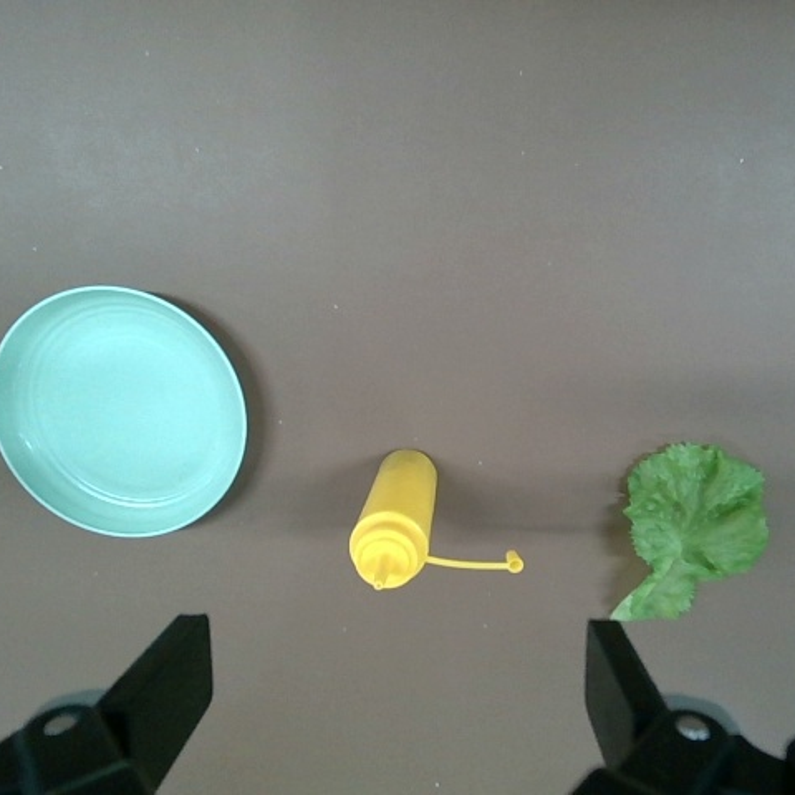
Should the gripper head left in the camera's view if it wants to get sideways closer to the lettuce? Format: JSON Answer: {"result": "no"}
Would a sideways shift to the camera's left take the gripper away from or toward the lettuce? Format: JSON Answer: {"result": "away from"}
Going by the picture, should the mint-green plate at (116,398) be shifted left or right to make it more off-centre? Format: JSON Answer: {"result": "left"}
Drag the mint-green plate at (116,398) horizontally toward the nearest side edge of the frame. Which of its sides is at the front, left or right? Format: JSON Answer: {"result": "left"}
